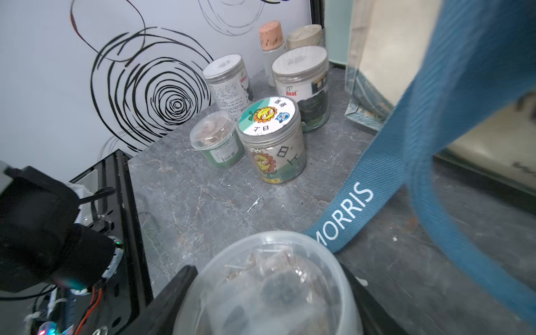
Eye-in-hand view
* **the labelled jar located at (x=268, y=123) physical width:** 8 cm
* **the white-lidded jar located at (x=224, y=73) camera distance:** 34 cm
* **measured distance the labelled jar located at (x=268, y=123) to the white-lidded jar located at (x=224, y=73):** 18 cm
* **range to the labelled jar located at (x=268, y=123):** 23 cm
